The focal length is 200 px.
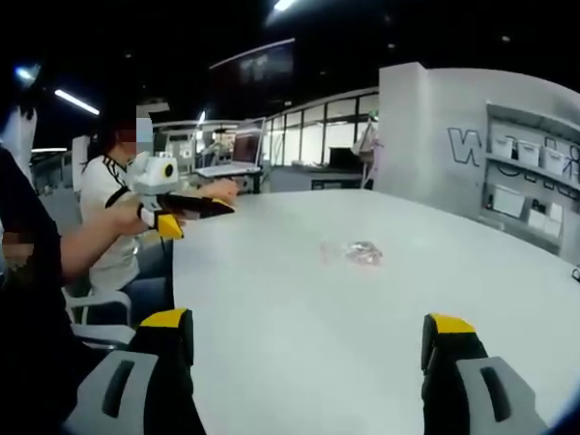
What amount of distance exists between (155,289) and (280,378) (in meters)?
0.651

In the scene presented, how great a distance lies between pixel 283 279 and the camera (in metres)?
0.332

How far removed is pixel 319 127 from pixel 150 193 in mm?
4745

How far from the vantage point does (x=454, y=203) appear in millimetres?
2086

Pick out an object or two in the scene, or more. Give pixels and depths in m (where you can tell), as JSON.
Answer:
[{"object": "bag", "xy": [357, 252], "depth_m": 0.410}, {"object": "white shirt", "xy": [101, 206]}, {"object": "laptop", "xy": [245, 150], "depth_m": 1.001}]

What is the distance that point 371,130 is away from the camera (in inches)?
104.73

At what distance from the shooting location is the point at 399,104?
7.579 ft

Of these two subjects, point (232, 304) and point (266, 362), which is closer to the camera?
point (266, 362)

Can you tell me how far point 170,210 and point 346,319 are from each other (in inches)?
14.08

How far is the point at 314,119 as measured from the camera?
4538 millimetres

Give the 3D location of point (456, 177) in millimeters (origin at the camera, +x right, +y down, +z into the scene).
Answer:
(2216, -553, 2015)

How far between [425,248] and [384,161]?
2651mm

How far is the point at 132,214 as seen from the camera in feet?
0.897

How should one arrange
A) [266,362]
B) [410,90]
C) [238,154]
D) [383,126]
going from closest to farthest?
[266,362], [238,154], [410,90], [383,126]

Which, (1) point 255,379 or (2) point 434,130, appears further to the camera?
(2) point 434,130

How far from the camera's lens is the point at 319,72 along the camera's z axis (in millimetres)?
3038

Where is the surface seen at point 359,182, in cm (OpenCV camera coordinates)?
(108.4, -56.0, 305.1)

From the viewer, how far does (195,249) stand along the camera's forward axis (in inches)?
16.46
